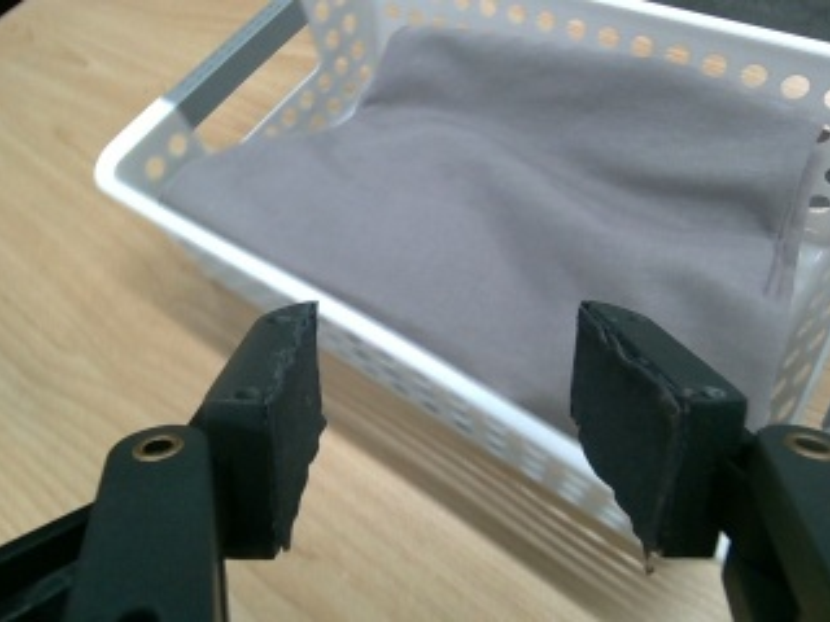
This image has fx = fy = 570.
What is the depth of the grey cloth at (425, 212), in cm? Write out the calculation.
Actual size ~ 23.2 cm
Edges: (185, 170), (793, 278)
Apparent size = sqrt((793 - 185)**2 + (278 - 170)**2) = 618 px
Depth = focal length * actual size / apparent size = 570 * 23.2 / 618 = 21.4 cm
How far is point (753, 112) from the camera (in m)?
0.21
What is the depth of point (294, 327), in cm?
9.1
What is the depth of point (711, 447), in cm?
6.9
